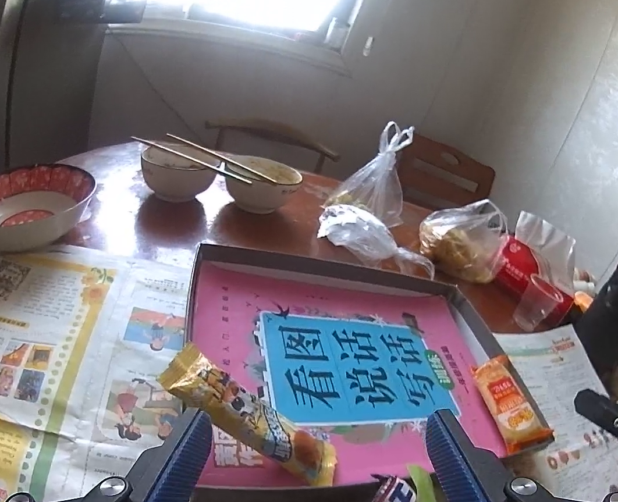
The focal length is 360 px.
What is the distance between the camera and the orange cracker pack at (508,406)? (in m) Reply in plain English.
The orange cracker pack at (508,406) appears at a camera distance of 0.262 meters.
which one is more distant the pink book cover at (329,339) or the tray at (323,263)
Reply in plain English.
Checking the pink book cover at (329,339) against the tray at (323,263), the farther from the camera turns out to be the tray.
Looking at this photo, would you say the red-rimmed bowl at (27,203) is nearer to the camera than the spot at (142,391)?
No.
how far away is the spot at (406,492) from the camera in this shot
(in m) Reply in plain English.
Measured from the camera, the spot at (406,492) is 0.150 meters away.
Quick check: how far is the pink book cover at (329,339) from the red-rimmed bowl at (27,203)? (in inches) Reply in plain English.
The Euclidean distance from the pink book cover at (329,339) to the red-rimmed bowl at (27,203) measures 15.9 inches.
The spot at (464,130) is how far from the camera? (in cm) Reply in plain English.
The estimated depth of the spot at (464,130) from the camera is 144.9 centimeters.
